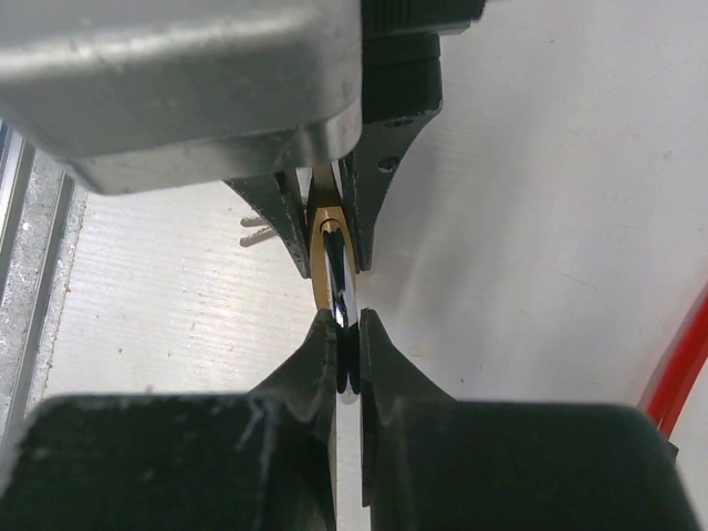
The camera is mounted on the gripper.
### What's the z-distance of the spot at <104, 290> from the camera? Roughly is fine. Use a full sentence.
The depth of the spot at <104, 290> is 10 inches.

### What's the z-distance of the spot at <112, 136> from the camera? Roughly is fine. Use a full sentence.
The depth of the spot at <112, 136> is 2 inches.

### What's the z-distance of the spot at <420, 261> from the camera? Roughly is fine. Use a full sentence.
The depth of the spot at <420, 261> is 9 inches.

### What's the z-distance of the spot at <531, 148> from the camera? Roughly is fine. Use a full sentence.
The depth of the spot at <531, 148> is 9 inches.

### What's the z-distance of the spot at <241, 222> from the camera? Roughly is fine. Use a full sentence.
The depth of the spot at <241, 222> is 9 inches.

